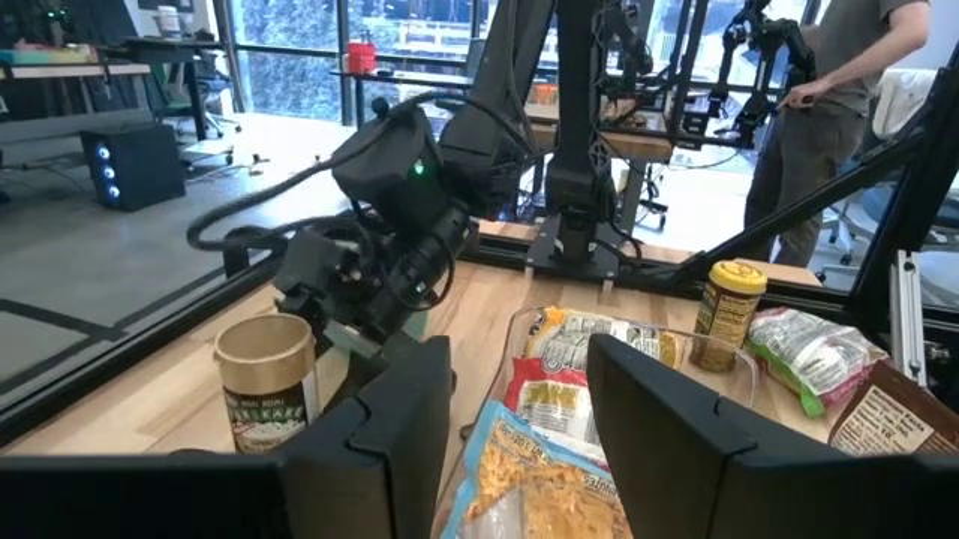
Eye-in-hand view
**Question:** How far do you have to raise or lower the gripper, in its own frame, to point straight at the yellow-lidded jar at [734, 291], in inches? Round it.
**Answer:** Move the gripper 5 in down.

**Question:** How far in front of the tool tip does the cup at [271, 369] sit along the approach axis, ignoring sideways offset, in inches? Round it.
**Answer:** 5 in from the fingertips.

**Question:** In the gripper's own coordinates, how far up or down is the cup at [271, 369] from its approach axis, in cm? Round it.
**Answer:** You'd move 8 cm down.

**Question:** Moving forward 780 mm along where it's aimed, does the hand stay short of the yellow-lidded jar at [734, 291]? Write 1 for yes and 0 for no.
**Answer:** 0

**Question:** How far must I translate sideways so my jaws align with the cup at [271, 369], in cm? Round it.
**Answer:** Roughly 12 cm left for the cup at [271, 369].

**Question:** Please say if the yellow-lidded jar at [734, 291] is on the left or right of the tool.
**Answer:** For the yellow-lidded jar at [734, 291], it's right.

